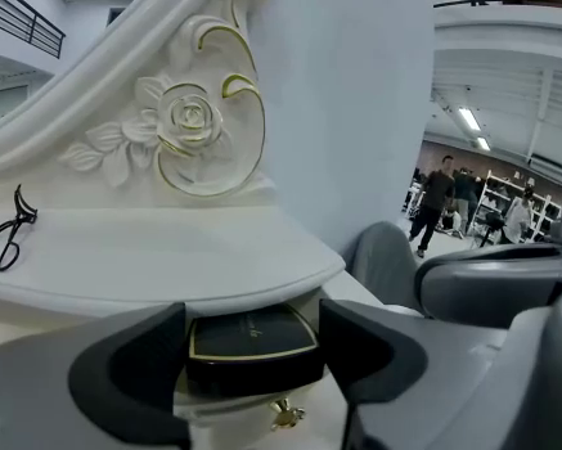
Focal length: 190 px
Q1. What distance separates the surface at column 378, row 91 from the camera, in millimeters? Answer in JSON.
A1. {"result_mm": 324}

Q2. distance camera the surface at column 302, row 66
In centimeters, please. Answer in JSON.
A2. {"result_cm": 23.1}

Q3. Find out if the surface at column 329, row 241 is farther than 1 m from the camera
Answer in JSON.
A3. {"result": false}

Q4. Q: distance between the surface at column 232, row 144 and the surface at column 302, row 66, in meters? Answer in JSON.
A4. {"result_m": 0.170}

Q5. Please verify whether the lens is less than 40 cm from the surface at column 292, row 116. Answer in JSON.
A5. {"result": true}

